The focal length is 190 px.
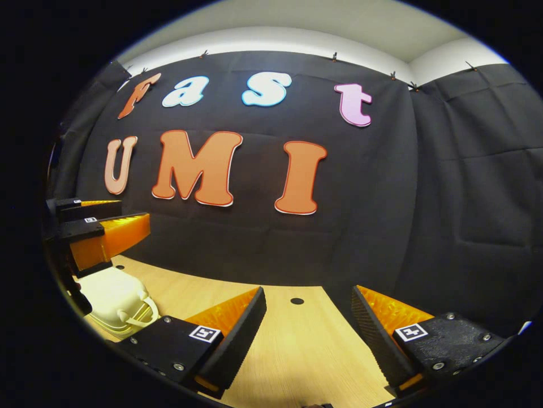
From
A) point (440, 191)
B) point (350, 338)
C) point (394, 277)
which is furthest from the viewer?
point (394, 277)

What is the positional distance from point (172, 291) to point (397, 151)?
1.177 m

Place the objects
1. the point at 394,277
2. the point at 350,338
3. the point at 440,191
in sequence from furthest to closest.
the point at 394,277 → the point at 440,191 → the point at 350,338

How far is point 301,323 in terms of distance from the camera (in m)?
0.475

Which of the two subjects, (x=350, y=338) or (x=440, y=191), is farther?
(x=440, y=191)

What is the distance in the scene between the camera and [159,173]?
65.2cm

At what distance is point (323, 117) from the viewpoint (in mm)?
658

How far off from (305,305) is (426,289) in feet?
1.721

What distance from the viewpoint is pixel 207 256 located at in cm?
70.9

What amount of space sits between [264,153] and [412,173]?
637 millimetres

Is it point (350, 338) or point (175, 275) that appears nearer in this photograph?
point (350, 338)

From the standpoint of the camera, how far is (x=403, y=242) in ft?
2.043

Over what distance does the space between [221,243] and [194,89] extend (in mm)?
810

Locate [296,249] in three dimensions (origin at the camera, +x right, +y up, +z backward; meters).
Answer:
(0.097, -0.210, -0.715)

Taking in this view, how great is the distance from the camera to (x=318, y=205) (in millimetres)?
691

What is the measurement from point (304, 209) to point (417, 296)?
671 millimetres

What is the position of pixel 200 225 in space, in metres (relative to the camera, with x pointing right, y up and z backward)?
(-0.288, -0.092, -0.684)

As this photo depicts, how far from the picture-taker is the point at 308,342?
37.0 cm

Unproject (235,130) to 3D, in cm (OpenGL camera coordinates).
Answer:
(-15.5, 32.6, -65.3)

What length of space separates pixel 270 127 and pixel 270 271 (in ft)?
2.187

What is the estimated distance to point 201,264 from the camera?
716 millimetres

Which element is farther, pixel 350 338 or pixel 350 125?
pixel 350 125

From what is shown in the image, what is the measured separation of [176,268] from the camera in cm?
72.0
